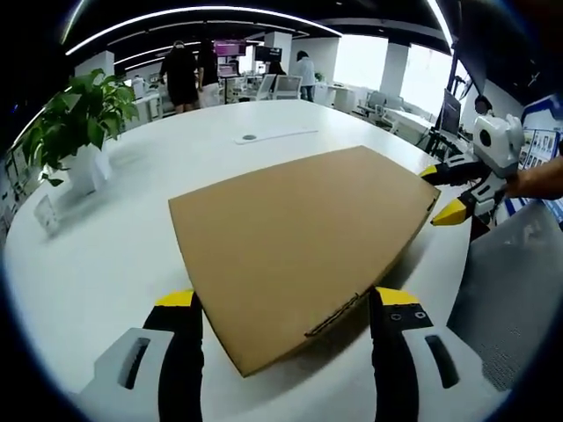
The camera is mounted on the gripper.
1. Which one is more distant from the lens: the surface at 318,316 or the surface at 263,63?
Ranking the surface at 318,316 and the surface at 263,63 by depth, the farther comes out as the surface at 263,63.
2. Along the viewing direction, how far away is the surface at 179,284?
The estimated depth of the surface at 179,284 from the camera is 17.9 centimeters.
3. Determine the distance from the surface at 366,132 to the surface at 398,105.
Straight-line distance, the surface at 366,132 to the surface at 398,105: 399.0 centimeters.
